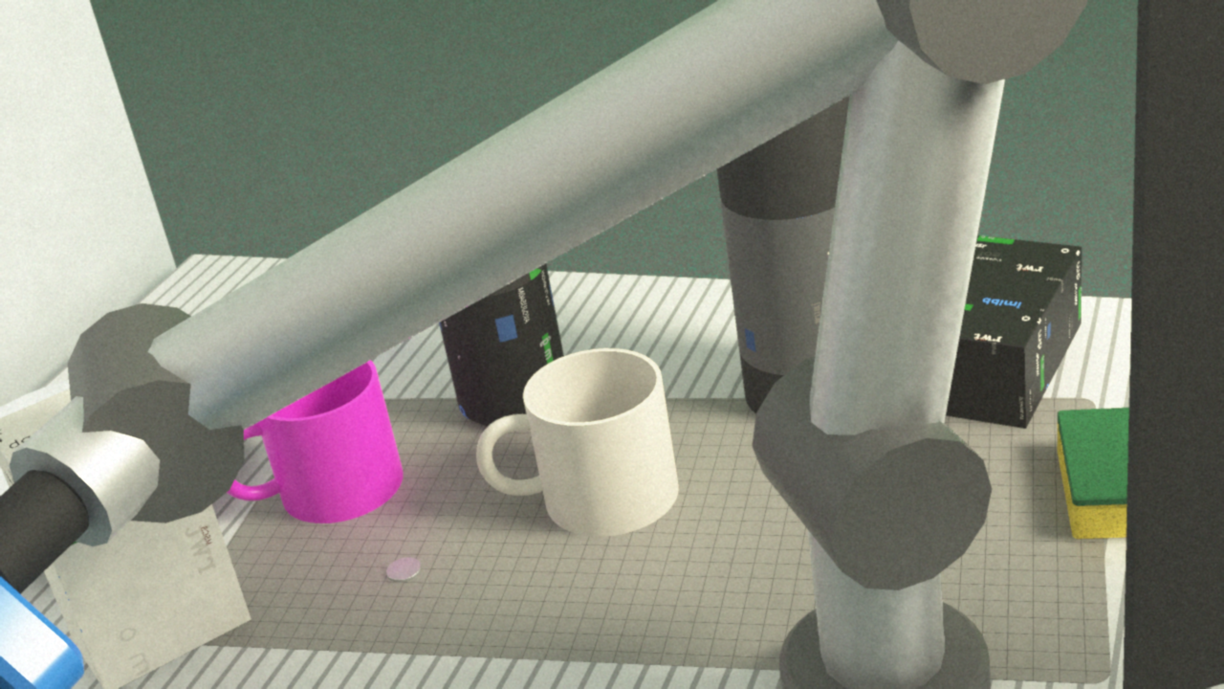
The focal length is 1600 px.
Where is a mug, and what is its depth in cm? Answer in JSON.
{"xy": [594, 457], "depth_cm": 97.0}
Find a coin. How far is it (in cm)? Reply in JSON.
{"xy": [404, 569], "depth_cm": 99.9}
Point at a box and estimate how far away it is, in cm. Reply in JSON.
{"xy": [1014, 328], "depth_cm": 101.9}
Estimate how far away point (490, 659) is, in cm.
91.9
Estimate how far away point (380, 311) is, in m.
0.745
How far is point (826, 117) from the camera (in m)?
0.966
